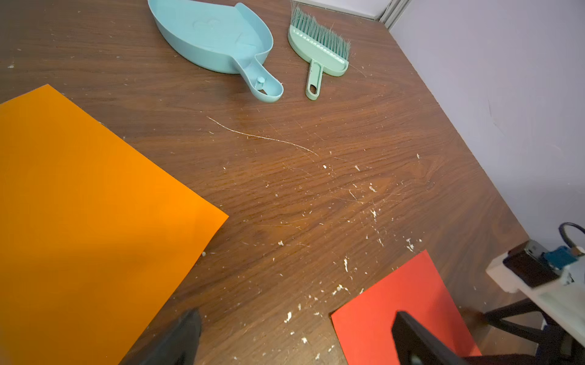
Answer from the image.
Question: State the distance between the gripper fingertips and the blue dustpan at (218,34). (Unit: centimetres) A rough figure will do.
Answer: That's about 33 cm.

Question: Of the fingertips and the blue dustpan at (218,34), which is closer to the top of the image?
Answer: The blue dustpan at (218,34) is closer to the top edge than the fingertips.

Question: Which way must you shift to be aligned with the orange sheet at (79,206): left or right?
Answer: Left, as far as I can tell.

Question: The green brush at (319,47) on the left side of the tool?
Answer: No.

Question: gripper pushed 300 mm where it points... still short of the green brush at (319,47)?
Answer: Yes.

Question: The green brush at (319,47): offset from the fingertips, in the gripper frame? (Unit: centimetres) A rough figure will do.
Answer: It's 5 cm to the right, 15 cm up and 37 cm forward in the gripper's frame.

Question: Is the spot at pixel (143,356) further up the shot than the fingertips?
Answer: No.

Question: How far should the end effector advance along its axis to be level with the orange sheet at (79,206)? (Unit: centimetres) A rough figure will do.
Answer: 7 cm more.

